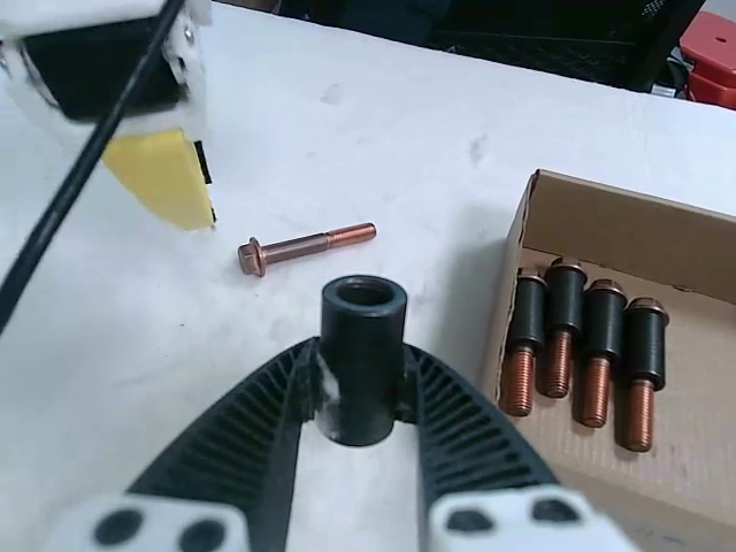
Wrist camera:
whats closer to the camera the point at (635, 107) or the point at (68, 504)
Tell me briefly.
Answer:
The point at (68, 504) sits closer.
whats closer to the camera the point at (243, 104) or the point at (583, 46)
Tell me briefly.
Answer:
The point at (243, 104) sits closer.
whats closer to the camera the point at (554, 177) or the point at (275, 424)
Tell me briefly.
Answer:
The point at (275, 424) sits closer.
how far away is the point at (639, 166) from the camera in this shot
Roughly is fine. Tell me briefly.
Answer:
344 mm or so.
